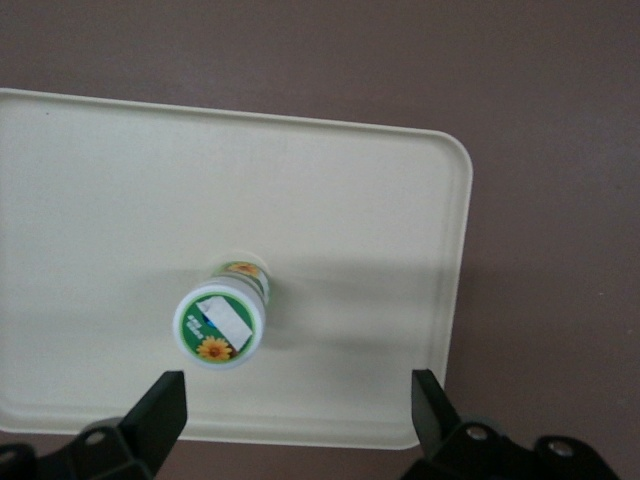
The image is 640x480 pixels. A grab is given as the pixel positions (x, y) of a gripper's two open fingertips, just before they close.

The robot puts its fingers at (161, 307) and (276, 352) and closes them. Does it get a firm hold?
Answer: Yes

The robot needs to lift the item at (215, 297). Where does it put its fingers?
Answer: [[177, 283], [276, 338]]

